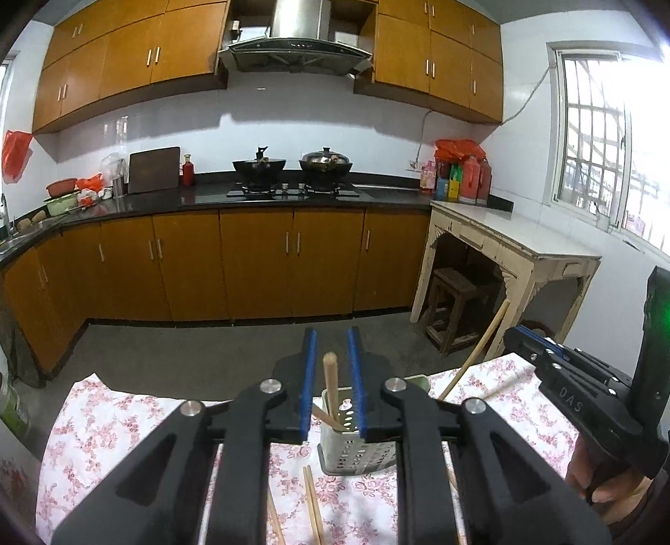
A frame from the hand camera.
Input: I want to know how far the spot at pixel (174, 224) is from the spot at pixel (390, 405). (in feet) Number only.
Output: 4.5
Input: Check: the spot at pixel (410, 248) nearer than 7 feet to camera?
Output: yes
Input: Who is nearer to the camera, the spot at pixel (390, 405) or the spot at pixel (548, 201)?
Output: spot at pixel (390, 405)
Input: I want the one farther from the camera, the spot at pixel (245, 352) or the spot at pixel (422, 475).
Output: spot at pixel (245, 352)
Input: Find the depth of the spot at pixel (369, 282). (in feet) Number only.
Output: 5.2
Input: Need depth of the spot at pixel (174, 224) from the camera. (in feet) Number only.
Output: 3.7
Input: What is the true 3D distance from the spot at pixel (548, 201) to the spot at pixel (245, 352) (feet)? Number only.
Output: 7.0
